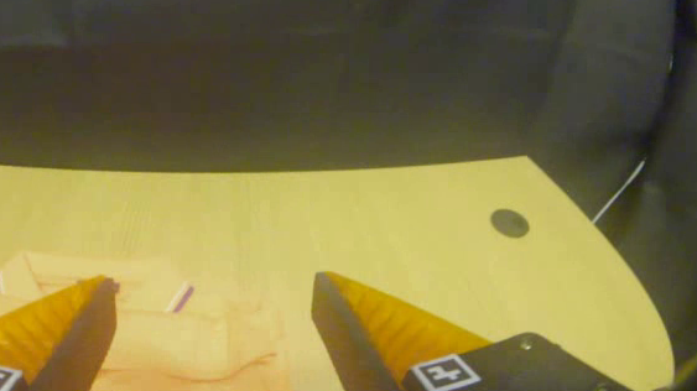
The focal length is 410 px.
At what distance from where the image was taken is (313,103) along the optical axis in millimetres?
442

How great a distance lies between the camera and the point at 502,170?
0.57 meters

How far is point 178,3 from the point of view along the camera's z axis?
1.040ft

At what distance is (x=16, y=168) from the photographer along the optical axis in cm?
35.7

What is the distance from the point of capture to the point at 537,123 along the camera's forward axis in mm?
589

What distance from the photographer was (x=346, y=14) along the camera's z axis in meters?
0.38

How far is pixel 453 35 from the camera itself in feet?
1.45

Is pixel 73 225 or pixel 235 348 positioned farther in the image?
pixel 73 225

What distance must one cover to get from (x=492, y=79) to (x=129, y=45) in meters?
0.46

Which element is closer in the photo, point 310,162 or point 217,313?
point 217,313

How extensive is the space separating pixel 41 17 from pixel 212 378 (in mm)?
416

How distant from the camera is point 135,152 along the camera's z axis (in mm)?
408

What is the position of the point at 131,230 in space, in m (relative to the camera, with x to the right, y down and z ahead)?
(-0.210, 0.048, 0.352)

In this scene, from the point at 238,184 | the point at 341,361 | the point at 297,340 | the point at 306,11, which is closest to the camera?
the point at 341,361

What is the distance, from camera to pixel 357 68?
1.411ft

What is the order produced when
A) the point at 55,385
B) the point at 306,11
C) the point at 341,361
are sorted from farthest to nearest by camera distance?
the point at 306,11
the point at 341,361
the point at 55,385

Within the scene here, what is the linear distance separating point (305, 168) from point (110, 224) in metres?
0.25

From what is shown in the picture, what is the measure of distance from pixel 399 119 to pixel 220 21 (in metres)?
0.26

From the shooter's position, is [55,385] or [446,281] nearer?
[55,385]

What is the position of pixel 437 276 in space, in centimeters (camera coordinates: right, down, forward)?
(9.3, 9.3, 38.6)

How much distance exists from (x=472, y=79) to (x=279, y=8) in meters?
0.28

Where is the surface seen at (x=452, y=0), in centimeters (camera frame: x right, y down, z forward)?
(14.2, -24.4, 41.1)

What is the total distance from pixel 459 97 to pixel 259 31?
0.28 metres
